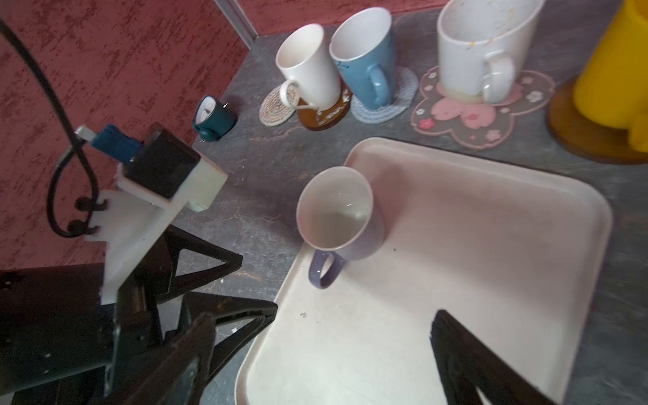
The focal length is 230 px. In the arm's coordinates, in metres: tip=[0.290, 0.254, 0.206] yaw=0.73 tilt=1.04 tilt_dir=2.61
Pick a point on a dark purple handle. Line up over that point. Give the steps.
Dark purple handle: at (320, 280)
Going straight down, the gripper lands at: (401, 331)
Offset right in the picture ≈ -0.068 m
Offset up in the picture ≈ 0.044 m
Picture right, in the arm's axes = (cos(yaw), sin(yaw)) = (cos(0.73), sin(0.73)) = (0.745, 0.667)
Picture up, in the arm's axes = (-sin(yaw), cos(yaw)) = (-0.667, 0.745)
Move = offset right × picture right + offset up × picture up = -0.068 × (0.745, 0.667) + 0.044 × (-0.667, 0.745) = (-0.080, -0.013) m
New position = tip + move = (0.290, 0.254) + (-0.080, -0.013) = (0.210, 0.241) m
Distance to move = √((-0.080)² + (-0.013)²) = 0.081 m
Lined up before moving (within 0.02 m)? 0.081 ≥ 0.02, so no
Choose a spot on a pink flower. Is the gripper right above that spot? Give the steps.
Pink flower: at (426, 124)
Going straight down, the gripper lands at: (401, 331)
Offset right in the picture ≈ 0.072 m
Offset up in the picture ≈ 0.240 m
Picture right, in the arm's axes = (cos(yaw), sin(yaw)) = (cos(0.73), sin(0.73)) = (0.745, 0.667)
Picture up, in the arm's axes = (-sin(yaw), cos(yaw)) = (-0.667, 0.745)
Move = offset right × picture right + offset up × picture up = 0.072 × (0.745, 0.667) + 0.240 × (-0.667, 0.745) = (-0.106, 0.227) m
New position = tip + move = (0.290, 0.254) + (-0.106, 0.227) = (0.184, 0.481) m
Distance to move = √((-0.106)² + 0.227²) = 0.251 m
Lined up (within 0.02 m)? 0.251 ≥ 0.02, so no
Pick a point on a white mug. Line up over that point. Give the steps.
White mug: at (484, 31)
Going straight down, the gripper lands at: (401, 331)
Offset right in the picture ≈ 0.157 m
Offset up in the picture ≈ 0.305 m
Picture right, in the arm's axes = (cos(yaw), sin(yaw)) = (cos(0.73), sin(0.73)) = (0.745, 0.667)
Picture up, in the arm's axes = (-sin(yaw), cos(yaw)) = (-0.667, 0.745)
Move = offset right × picture right + offset up × picture up = 0.157 × (0.745, 0.667) + 0.305 × (-0.667, 0.745) = (-0.086, 0.332) m
New position = tip + move = (0.290, 0.254) + (-0.086, 0.332) = (0.204, 0.586) m
Distance to move = √((-0.086)² + 0.332²) = 0.343 m
Lined up before moving (within 0.02 m)? 0.343 ≥ 0.02, so no
